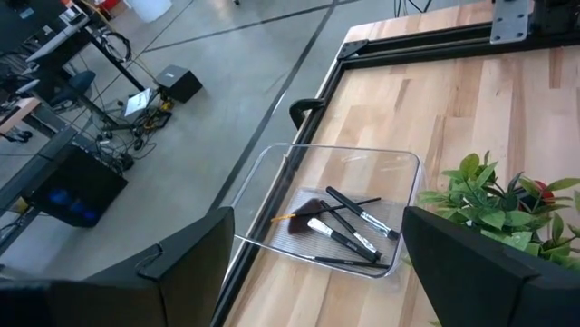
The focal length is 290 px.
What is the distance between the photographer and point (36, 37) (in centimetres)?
258.9

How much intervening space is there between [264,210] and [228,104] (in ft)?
7.358

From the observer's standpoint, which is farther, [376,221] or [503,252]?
[376,221]

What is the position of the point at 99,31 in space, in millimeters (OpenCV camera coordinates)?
(-1961, -1366, 2945)

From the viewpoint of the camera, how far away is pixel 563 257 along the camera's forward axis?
0.685 ft

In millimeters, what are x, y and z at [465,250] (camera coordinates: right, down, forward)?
(43, 21, 73)

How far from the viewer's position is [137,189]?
240.6 cm

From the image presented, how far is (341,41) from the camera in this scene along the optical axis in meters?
2.429

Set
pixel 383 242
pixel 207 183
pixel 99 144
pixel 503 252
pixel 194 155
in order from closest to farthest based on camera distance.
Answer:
pixel 503 252 → pixel 383 242 → pixel 207 183 → pixel 194 155 → pixel 99 144

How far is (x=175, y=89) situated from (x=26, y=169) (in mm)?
1339

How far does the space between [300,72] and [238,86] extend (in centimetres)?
64.0

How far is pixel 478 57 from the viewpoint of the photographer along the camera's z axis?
1.710ft

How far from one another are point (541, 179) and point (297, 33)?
284.0cm

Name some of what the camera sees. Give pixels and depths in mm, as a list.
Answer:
- tray (299, 173): 538 mm

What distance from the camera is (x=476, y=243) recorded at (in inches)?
2.91

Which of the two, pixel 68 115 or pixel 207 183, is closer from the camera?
pixel 207 183

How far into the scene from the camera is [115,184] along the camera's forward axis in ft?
7.994

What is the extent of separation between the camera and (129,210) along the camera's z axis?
2273 mm
